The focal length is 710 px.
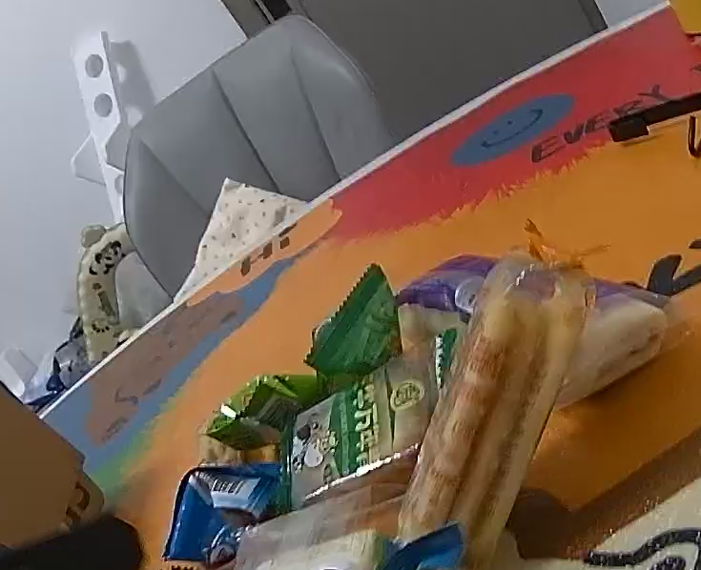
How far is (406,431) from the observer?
0.228 meters

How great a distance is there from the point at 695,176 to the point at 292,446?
0.207 metres

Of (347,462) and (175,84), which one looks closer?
(347,462)

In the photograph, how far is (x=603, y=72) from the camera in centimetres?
47.9

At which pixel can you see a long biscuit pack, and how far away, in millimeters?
(499, 408), 167 millimeters

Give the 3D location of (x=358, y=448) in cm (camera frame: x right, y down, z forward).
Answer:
(0.2, 5.4, 23.4)

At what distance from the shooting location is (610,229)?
0.295 m

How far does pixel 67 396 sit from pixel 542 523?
0.570 metres

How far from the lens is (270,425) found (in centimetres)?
28.1

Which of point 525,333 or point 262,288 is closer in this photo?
point 525,333

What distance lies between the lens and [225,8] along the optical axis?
1870 mm

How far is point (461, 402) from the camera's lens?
170 millimetres

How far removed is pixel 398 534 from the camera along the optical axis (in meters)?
0.178

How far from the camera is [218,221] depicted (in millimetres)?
1133

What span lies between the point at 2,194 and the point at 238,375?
1917 millimetres

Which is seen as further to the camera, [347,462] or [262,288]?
[262,288]

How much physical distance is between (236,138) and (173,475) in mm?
882

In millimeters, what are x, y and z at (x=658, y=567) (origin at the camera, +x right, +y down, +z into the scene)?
(74, 67, 151)
